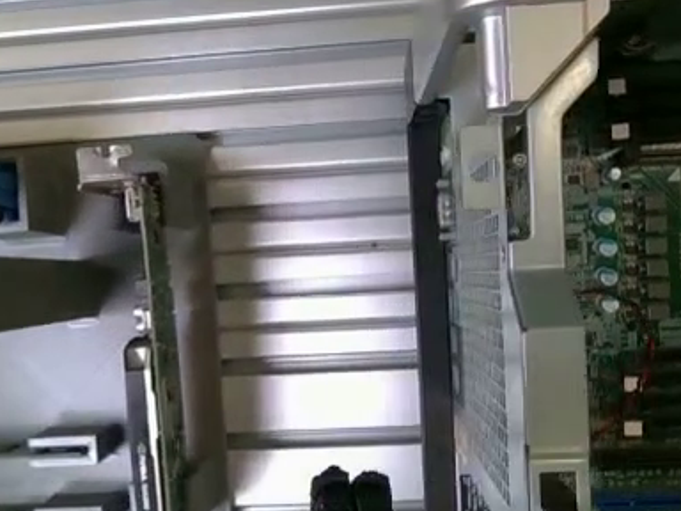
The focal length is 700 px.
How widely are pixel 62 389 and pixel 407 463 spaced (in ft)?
0.599

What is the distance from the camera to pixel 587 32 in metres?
0.199

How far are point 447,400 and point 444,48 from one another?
178mm

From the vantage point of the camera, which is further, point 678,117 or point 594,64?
point 678,117

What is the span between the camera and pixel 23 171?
0.318 meters

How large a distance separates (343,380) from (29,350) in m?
0.165

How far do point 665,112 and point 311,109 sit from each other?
0.170 m

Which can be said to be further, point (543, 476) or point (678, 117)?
point (678, 117)

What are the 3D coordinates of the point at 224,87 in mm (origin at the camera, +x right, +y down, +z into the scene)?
(-61, -86, 365)

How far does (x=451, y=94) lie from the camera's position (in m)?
0.292

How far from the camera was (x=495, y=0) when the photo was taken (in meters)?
0.199

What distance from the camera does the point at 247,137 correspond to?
36.6cm

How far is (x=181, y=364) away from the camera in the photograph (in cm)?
34.7

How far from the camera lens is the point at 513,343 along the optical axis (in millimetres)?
201

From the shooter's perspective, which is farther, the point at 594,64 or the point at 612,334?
the point at 612,334

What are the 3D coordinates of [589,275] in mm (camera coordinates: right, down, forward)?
(120, 10, 344)

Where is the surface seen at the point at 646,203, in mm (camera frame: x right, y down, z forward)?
(144, -24, 339)

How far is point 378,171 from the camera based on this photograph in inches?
14.23

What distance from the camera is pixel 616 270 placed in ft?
1.125

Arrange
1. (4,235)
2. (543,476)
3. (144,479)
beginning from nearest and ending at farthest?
(543,476) < (144,479) < (4,235)

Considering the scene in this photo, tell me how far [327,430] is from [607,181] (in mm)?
185

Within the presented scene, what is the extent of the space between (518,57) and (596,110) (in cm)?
16.1

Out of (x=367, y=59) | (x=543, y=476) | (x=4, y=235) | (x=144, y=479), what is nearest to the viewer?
(x=543, y=476)
